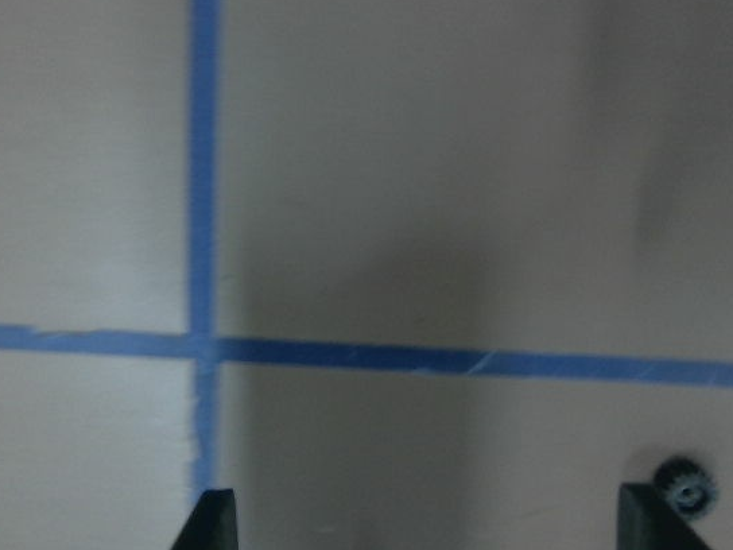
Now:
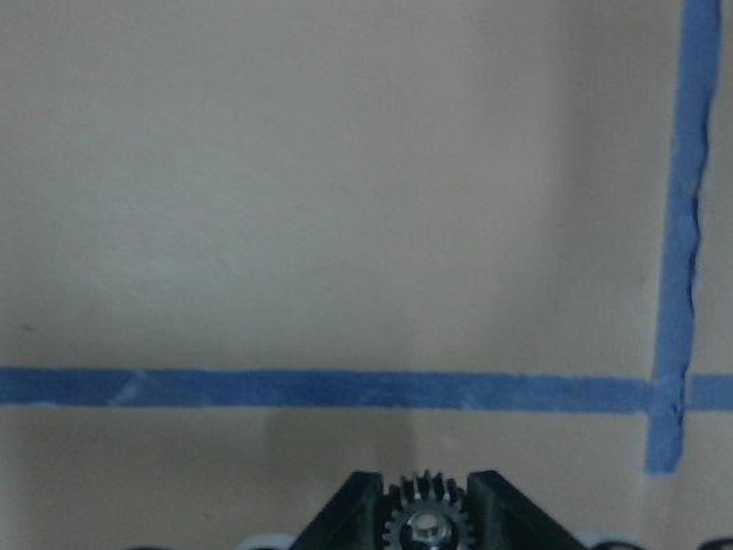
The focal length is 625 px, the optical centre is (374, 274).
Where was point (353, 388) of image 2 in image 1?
[633, 369]
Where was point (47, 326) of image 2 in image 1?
[433, 320]
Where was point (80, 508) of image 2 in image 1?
[436, 440]
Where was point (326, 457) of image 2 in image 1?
[607, 414]
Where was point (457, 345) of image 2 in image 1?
[709, 343]
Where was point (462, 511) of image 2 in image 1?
on the gripper
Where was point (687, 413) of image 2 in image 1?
out of view
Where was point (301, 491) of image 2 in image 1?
[586, 435]
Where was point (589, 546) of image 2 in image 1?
on the gripper
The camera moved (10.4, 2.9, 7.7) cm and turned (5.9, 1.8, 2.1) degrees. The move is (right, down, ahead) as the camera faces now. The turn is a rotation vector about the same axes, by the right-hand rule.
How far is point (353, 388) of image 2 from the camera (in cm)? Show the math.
In image 1: (633, 369)
Lens distortion: small
With the camera's turn undone = (633, 369) rotated by (-5.9, -1.8, -2.1) degrees = (620, 425)
Parallax in x = 620 - 353 = 267 px
Pixels from centre = 620 - 374 = 246 px
Depth = (focal length × move right - pixels from centre × move ahead) / parallax = (625 × 10.4 - 246 × 7.7) / 267 = (6500 - 1894.2) / 267 = 4605.8 / 267 = 17.3 cm
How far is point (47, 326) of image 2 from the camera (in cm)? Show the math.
In image 1: (433, 320)
Lens distortion: small
With the camera's turn undone = (433, 320) rotated by (-5.9, -1.8, -2.1) degrees = (417, 383)
Parallax in x = 417 - 47 = 370 px
Pixels from centre = 417 - 374 = 43 px
Depth = (focal length × move right - pixels from centre × move ahead) / parallax = (625 × 10.4 - 43 × 7.7) / 370 = (6500 - 331.1) / 370 = 6168.9 / 370 = 16.7 cm
